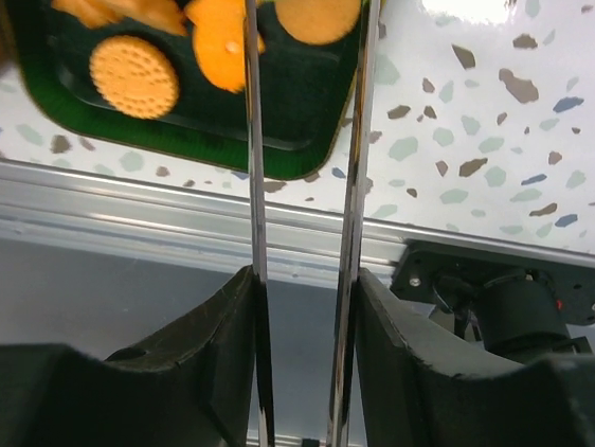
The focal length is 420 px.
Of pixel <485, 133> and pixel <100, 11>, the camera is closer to pixel <100, 11>.
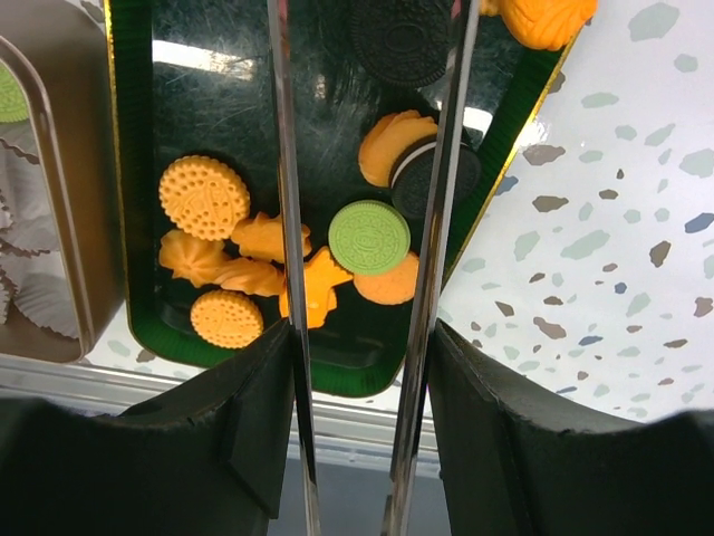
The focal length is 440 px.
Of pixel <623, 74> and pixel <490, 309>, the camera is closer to pixel <623, 74>.
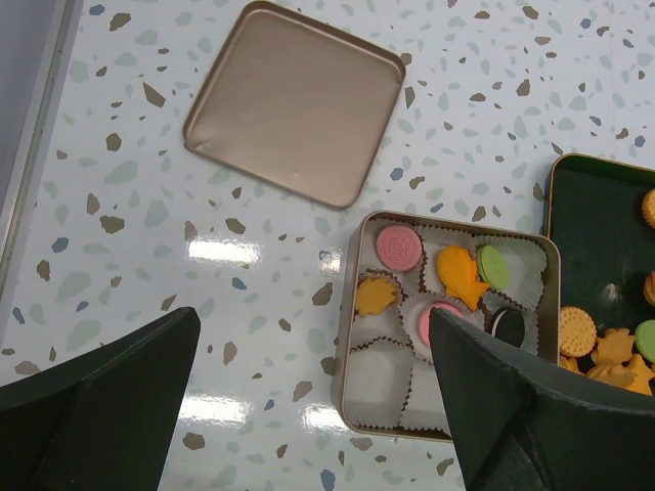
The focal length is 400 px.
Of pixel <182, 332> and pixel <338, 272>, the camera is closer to pixel <182, 332>.
